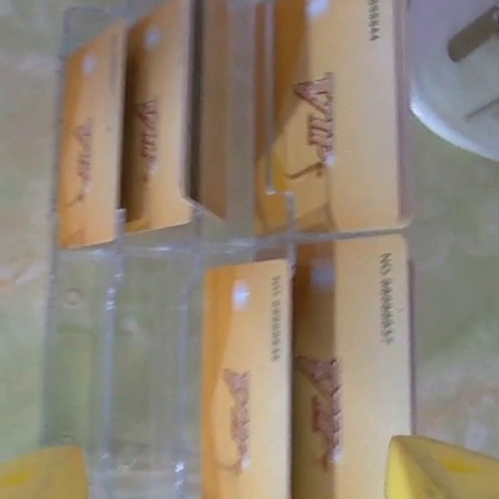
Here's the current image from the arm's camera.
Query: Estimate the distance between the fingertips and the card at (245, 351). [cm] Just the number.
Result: 9.4
